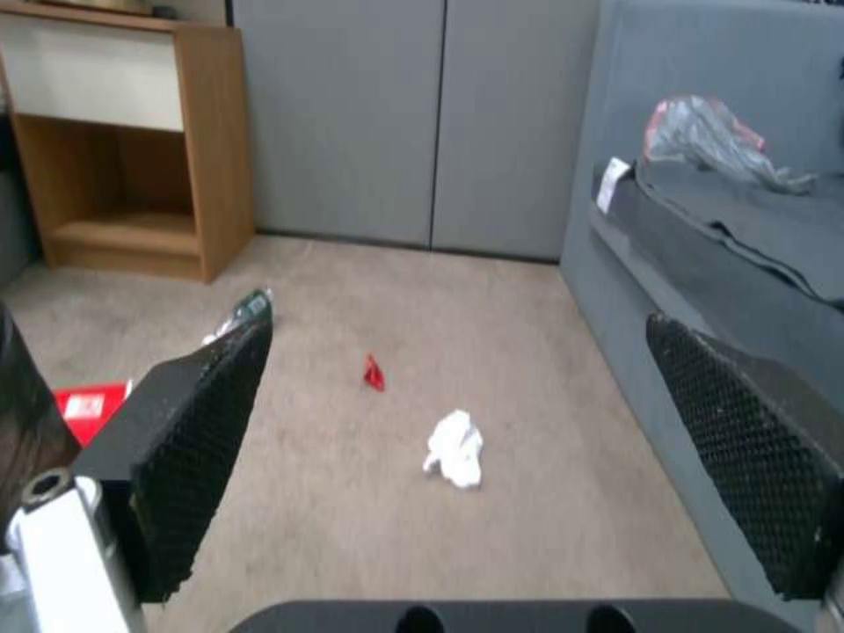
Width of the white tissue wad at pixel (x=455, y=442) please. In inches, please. 3 in
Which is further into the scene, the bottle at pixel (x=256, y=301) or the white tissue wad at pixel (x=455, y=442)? the bottle
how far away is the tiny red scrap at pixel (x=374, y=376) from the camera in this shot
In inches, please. 33 in
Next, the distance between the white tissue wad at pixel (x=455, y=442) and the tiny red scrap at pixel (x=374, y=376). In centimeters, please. 23 cm
